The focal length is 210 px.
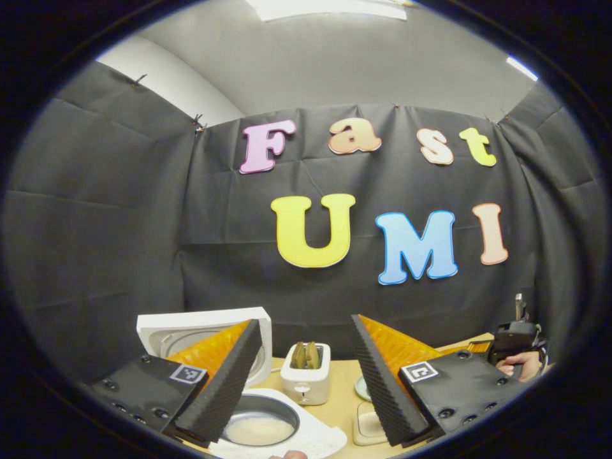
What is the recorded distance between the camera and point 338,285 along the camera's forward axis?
2.594ft

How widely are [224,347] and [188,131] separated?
1.415 meters

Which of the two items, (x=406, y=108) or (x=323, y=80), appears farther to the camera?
(x=323, y=80)

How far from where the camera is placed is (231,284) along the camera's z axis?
0.859m

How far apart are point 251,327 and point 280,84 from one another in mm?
2641

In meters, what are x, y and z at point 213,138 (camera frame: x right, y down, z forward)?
(-0.569, -0.643, 1.057)

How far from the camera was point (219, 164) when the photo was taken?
3.316 feet

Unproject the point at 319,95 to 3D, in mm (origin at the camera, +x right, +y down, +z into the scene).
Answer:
(176, -1874, 1991)

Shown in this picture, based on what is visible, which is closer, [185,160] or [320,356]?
[320,356]

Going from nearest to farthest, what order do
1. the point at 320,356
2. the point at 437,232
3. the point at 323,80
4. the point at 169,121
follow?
the point at 320,356 → the point at 437,232 → the point at 169,121 → the point at 323,80

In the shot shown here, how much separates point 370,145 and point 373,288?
73.7 cm

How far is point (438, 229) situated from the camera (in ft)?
2.371

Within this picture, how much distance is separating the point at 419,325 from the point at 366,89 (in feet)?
8.504

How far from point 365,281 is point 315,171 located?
0.595m

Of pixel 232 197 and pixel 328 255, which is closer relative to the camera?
pixel 328 255

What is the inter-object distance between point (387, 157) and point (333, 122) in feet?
1.227

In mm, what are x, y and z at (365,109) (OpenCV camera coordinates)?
(335, -763, 918)

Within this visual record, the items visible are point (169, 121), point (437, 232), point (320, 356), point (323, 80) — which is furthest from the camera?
point (323, 80)

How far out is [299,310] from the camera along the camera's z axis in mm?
796

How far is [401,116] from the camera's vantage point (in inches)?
33.55

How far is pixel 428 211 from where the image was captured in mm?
755

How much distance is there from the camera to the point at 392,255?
75.8 cm

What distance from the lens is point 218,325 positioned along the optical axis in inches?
11.02
